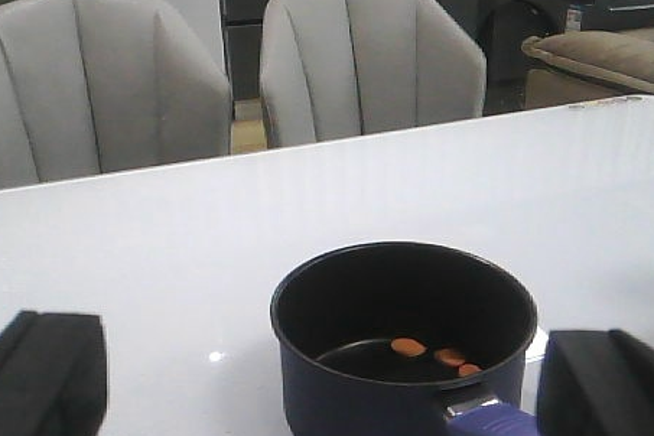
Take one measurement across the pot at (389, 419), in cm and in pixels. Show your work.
Real size ≈ 15.0 cm
Edge pixels: (287, 420), (522, 377)
Size in pixels = sqrt((522 - 287)^2 + (420 - 377)^2) = 239 px
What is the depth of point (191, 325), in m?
0.591
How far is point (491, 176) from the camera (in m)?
0.869
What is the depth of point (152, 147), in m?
1.357
